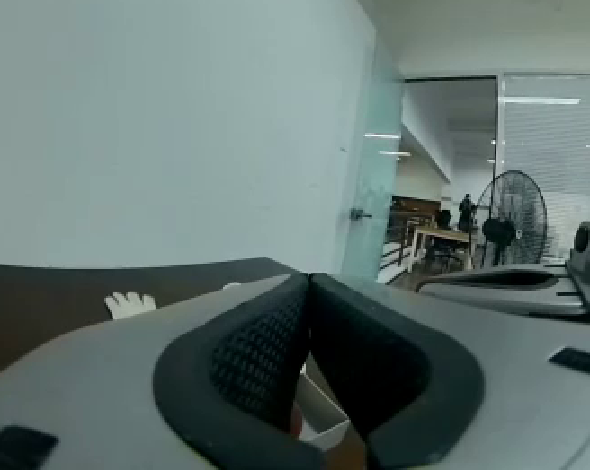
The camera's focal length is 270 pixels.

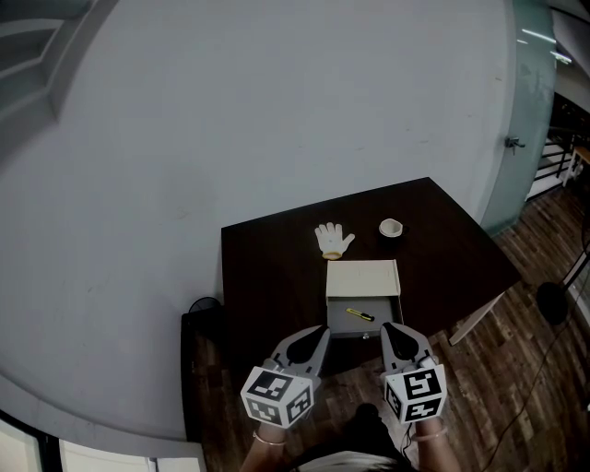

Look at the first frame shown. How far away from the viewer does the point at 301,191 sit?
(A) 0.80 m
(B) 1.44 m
(B) 1.44 m

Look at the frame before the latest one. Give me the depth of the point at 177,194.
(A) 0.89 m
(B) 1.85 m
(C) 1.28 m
(A) 0.89 m

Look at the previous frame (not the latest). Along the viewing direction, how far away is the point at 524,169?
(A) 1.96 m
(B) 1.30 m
(A) 1.96 m

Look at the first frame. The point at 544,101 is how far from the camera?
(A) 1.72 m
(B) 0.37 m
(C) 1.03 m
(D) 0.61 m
(A) 1.72 m

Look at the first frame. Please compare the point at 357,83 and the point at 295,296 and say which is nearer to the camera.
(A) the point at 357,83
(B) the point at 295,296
(B) the point at 295,296

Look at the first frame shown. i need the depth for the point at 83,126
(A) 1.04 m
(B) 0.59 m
(B) 0.59 m

